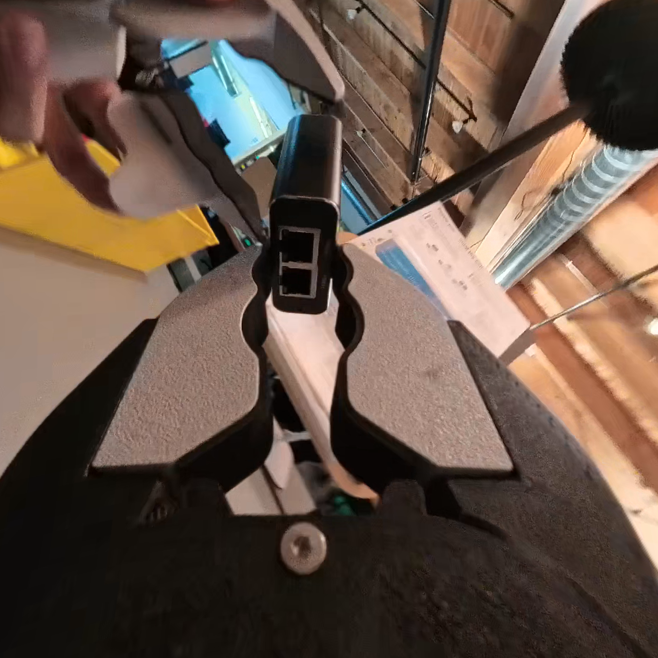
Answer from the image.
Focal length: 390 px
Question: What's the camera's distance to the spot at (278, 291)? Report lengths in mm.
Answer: 132

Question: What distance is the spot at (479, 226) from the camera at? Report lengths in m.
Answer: 4.292

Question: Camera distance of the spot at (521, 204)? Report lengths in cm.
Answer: 343.4

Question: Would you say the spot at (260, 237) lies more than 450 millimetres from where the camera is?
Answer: no

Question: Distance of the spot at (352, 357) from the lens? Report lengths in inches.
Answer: 3.4

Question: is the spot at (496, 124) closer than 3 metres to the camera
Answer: no

